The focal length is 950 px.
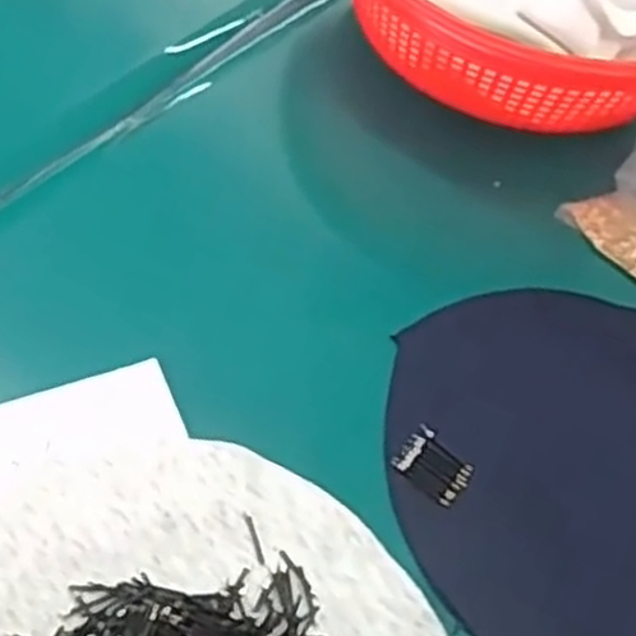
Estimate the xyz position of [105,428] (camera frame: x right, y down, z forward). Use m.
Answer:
(-0.082, 0.042, 0.361)

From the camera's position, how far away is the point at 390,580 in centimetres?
35.4

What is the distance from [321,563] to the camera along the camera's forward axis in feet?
1.156

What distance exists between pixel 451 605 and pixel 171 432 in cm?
11.8

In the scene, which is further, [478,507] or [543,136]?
[543,136]

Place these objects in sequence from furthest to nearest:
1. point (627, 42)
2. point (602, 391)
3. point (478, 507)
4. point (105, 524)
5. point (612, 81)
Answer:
point (627, 42) > point (612, 81) > point (602, 391) > point (478, 507) > point (105, 524)

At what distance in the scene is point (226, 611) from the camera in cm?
33.0

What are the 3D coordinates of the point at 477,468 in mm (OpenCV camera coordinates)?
(61, 58, 388)

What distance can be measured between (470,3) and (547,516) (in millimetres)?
282

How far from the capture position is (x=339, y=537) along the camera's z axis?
35.9 centimetres

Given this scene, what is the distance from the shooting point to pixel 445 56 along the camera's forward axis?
0.476m

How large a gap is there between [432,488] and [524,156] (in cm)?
20.3

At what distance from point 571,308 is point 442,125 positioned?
0.125 meters

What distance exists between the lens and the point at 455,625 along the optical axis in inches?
13.82

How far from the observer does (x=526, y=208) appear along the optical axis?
48.9 centimetres

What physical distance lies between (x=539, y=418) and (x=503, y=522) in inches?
1.94

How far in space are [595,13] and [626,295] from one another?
6.36 inches

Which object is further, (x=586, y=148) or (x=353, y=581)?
(x=586, y=148)

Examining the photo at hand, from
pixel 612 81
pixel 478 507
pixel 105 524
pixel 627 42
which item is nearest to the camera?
pixel 105 524

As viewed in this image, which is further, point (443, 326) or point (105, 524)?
point (443, 326)

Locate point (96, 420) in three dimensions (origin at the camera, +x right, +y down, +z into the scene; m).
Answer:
(-0.086, 0.039, 0.363)

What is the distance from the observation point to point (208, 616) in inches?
12.76

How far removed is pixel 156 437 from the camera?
363 mm
